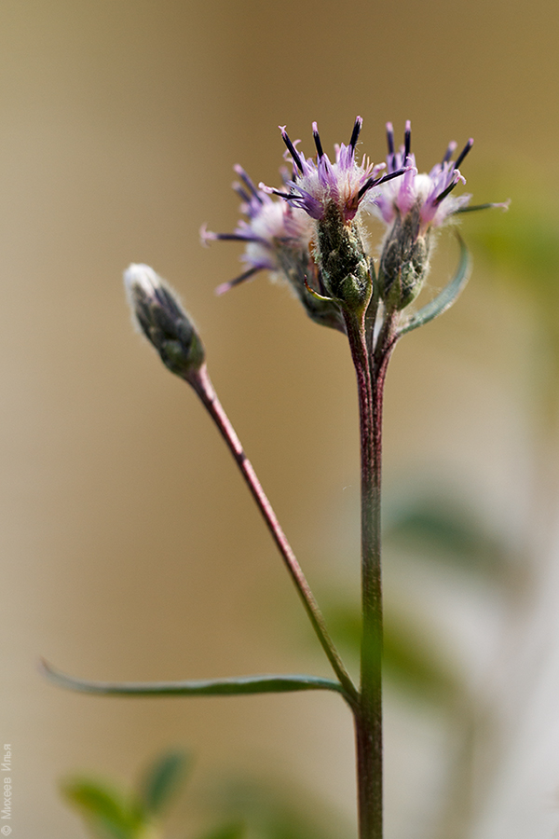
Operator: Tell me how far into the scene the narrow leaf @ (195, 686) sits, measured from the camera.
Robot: Estimated at 100 millimeters.
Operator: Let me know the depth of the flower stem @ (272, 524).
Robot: About 106 millimeters.
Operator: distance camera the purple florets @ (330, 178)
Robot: 105 millimeters, roughly.
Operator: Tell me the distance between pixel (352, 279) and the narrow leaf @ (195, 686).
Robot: Around 46 millimeters.
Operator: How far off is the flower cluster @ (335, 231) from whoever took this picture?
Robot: The camera is 104 millimeters from the flower cluster @ (335, 231).
